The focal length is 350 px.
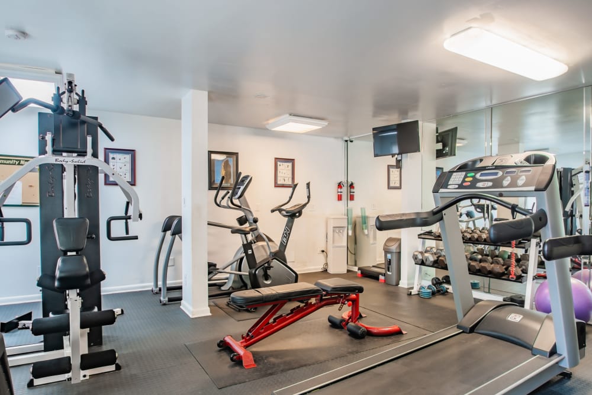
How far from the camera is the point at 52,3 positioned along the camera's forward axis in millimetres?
2104

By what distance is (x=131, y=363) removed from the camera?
2752mm

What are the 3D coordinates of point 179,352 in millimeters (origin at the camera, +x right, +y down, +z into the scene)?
(-979, 1300, 2961)

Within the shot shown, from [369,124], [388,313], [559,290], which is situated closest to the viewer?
[559,290]

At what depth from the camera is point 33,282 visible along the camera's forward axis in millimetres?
4398

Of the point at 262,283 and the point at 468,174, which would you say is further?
the point at 262,283

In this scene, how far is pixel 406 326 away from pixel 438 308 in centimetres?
81

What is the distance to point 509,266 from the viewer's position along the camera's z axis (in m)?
3.98

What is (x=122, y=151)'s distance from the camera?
4887 millimetres

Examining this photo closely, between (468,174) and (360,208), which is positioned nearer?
(468,174)

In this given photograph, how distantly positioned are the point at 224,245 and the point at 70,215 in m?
3.00

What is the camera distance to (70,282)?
90.5 inches

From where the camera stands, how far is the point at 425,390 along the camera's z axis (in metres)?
1.78

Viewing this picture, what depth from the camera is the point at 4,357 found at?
3.73 feet

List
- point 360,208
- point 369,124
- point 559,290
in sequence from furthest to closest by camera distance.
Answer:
point 360,208 > point 369,124 > point 559,290

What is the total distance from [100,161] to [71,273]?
0.87 m

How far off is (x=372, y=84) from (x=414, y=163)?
1837 mm

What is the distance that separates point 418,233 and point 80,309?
4223 mm

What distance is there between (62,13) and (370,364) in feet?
9.42

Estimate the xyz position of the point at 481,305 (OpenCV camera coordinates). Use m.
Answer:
(1.43, 0.83, 2.72)

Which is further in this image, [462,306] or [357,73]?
[357,73]

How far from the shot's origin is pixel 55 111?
2.61 meters

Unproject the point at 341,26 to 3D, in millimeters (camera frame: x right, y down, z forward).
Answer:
(315, -1170, 2416)
